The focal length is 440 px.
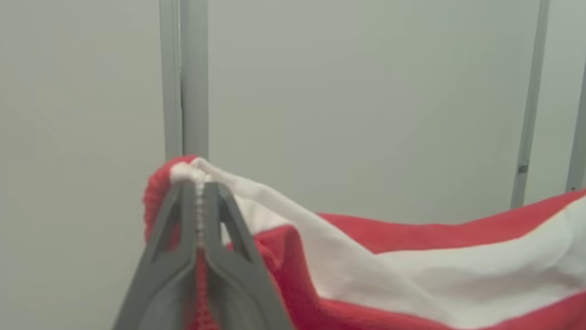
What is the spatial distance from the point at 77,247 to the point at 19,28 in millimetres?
277

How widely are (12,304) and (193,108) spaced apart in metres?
0.344

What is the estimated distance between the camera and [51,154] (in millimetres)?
482

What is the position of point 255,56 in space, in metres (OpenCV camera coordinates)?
(-0.055, -0.159, 0.642)

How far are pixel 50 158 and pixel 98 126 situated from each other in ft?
0.234

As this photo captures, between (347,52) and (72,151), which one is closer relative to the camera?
(72,151)

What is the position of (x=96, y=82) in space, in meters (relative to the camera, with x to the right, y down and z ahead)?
(-0.239, -0.102, 0.503)

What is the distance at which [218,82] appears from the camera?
2.003 feet

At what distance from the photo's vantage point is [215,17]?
0.590 m

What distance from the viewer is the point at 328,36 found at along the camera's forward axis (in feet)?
2.390

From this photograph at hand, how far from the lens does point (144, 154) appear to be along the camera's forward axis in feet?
1.839

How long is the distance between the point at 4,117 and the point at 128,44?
0.174 metres

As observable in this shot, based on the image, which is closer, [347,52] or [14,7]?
[14,7]

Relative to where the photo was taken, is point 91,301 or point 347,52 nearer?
point 91,301

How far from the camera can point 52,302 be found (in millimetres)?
521

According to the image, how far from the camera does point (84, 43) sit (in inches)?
19.13

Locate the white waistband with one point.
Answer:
(438, 285)

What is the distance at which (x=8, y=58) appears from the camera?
0.433 metres
